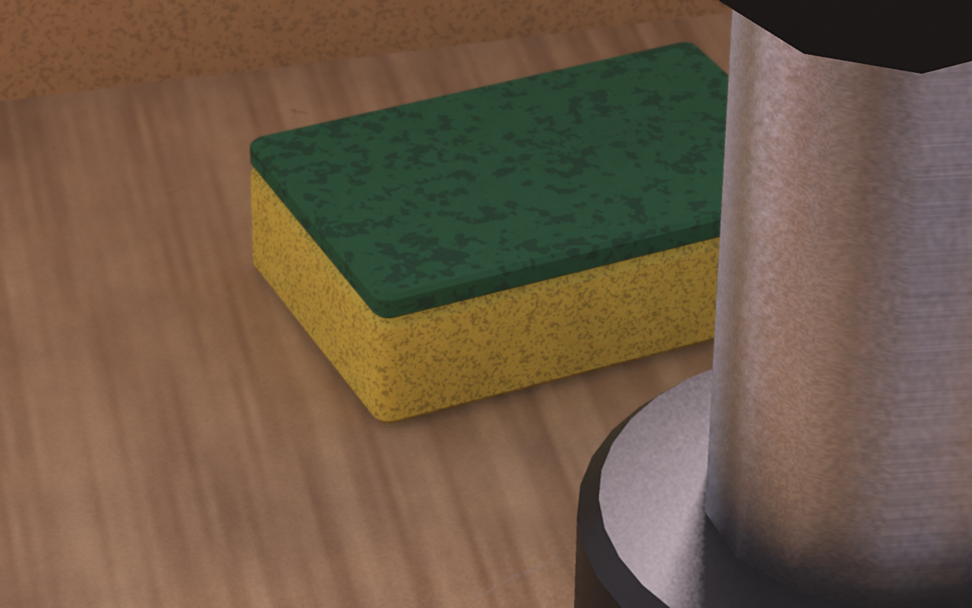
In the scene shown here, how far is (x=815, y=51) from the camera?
1.873 feet

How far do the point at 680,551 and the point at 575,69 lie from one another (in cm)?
18.6

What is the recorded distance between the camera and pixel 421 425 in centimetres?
75.0

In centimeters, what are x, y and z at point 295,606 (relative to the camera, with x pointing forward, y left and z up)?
(69.8, 3.7, -5.9)

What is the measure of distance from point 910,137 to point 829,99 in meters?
0.015

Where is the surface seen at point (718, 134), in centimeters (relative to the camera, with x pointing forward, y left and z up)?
(78.8, -5.1, 3.7)

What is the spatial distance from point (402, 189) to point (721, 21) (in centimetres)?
16.2

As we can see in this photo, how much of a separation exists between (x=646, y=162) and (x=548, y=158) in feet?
0.070

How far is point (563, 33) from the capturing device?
2.940 ft

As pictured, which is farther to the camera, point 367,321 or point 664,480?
point 367,321

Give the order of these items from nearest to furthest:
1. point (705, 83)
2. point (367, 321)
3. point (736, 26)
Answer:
point (736, 26) < point (367, 321) < point (705, 83)

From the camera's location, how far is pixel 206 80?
34.40 inches

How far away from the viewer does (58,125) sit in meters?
0.854

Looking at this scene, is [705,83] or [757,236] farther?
[705,83]

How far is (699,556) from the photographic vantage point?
2.148ft

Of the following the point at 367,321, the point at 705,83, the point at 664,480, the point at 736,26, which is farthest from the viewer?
the point at 705,83

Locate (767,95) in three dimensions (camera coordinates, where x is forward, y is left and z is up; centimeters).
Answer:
(60.2, -4.7, 3.5)

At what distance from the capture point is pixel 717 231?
0.761 meters

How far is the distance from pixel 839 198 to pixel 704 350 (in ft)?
0.584

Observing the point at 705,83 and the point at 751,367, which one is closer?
the point at 751,367

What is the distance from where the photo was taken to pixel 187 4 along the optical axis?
34.00 inches

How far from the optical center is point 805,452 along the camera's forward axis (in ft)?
2.067

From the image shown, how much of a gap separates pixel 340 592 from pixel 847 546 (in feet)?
0.374
